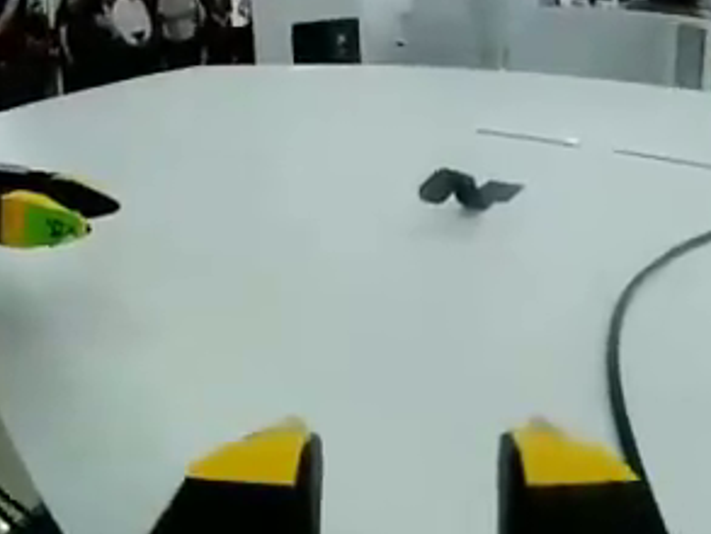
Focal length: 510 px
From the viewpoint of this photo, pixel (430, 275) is thirty-one centimetres away.
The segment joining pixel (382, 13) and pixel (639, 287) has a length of three hundred seven centimetres.
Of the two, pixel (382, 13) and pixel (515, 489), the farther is pixel (382, 13).
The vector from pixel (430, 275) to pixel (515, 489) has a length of twenty-two centimetres.
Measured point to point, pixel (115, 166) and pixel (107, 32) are five hundred ten centimetres apart.
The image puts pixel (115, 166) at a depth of fifty-nine centimetres.
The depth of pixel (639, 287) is twenty-seven centimetres.
